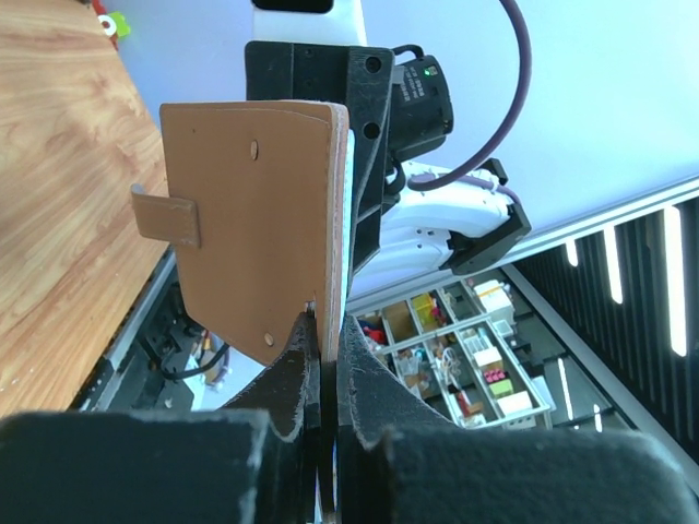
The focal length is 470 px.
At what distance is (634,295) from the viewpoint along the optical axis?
158.68 inches

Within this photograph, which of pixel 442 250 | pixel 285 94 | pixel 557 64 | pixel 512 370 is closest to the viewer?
pixel 285 94

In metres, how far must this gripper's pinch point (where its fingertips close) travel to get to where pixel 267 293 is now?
0.023

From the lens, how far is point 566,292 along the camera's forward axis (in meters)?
4.993

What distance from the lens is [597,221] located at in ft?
2.851

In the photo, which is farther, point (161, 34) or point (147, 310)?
point (161, 34)

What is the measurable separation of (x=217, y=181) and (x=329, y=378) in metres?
0.085

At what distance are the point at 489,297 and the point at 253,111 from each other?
5.525 m

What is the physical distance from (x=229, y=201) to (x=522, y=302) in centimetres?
561.4

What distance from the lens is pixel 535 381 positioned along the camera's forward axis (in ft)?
15.591

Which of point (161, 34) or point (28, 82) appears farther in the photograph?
point (161, 34)

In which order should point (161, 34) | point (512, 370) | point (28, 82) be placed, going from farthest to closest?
point (512, 370), point (161, 34), point (28, 82)

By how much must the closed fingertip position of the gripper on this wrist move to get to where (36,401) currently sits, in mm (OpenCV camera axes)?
(-204, 75, 157)

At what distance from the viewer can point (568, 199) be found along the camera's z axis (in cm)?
86.8

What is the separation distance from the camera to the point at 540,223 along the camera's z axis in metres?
0.884

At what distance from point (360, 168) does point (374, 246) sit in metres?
0.048

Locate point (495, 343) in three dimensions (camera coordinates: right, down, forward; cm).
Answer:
(151.7, 85.1, 496.5)

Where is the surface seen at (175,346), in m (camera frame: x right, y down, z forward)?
(-0.184, 0.089, 0.491)

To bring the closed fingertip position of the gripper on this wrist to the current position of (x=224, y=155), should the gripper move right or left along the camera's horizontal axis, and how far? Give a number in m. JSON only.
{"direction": "left", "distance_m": 0.033}

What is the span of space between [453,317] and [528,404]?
4.679 ft

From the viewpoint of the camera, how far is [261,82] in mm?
219

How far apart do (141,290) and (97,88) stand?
0.253 m

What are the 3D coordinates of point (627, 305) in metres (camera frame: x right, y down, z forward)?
(2.427, 0.378, 4.176)

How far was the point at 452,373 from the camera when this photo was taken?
4.970 metres

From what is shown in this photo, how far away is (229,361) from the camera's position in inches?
25.02

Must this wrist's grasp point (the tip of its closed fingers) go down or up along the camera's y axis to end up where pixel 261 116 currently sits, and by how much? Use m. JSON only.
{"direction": "up", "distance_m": 0.060}

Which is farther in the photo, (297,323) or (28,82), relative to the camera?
(28,82)
